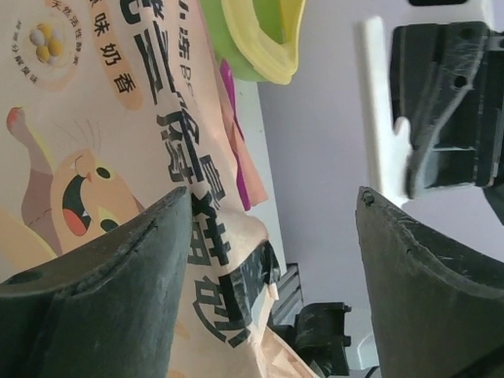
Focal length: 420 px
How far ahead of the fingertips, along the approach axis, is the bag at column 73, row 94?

About 41 millimetres

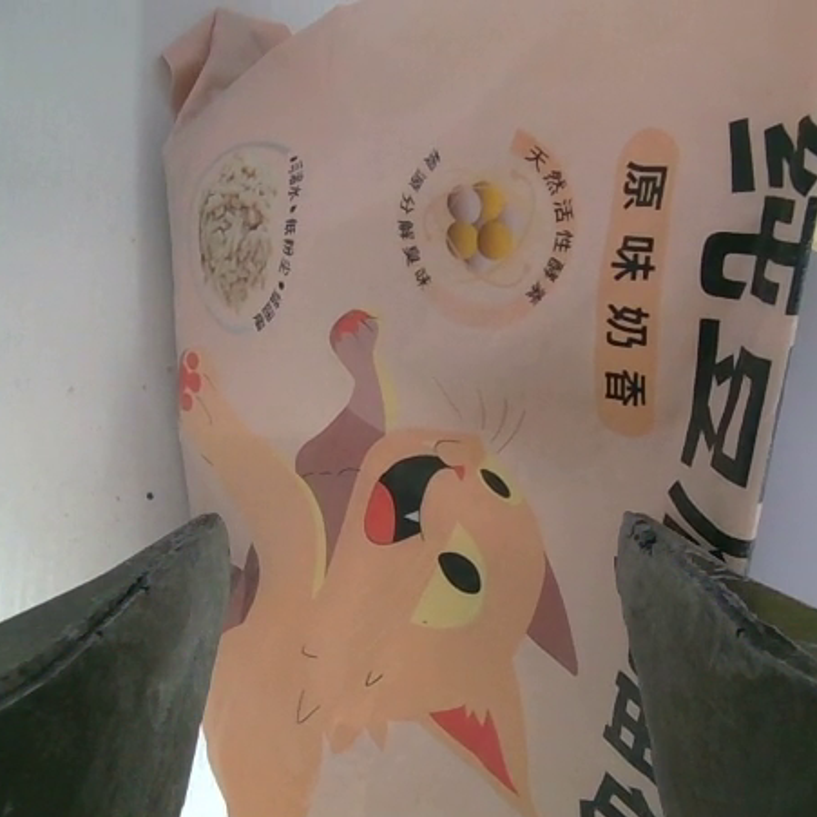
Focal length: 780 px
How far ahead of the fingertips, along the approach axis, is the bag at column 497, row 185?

About 67 millimetres

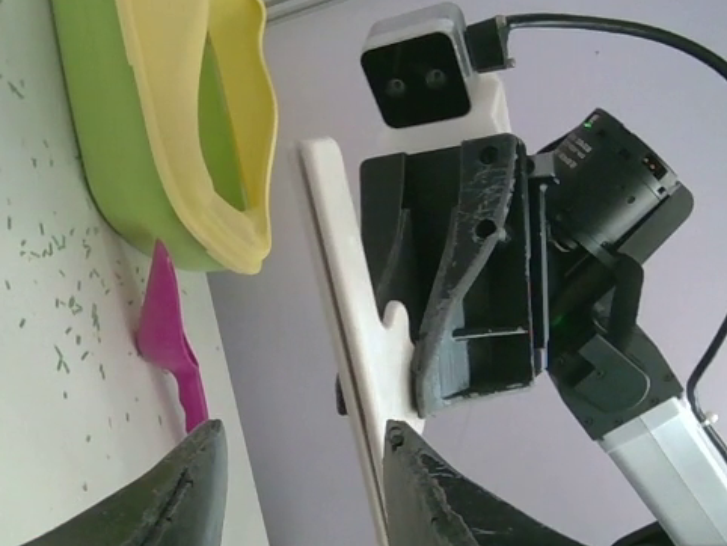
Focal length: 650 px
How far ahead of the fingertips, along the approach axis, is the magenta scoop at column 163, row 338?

About 294 millimetres

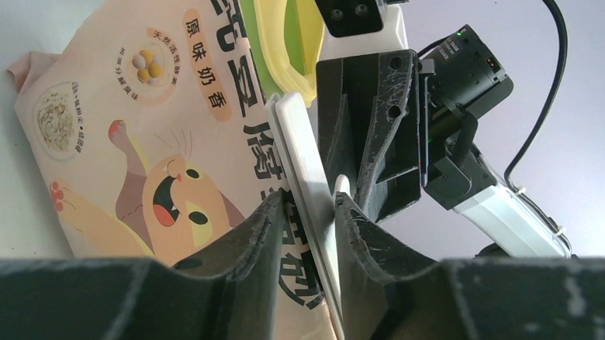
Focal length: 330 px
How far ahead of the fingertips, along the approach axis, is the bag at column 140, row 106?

About 47 millimetres

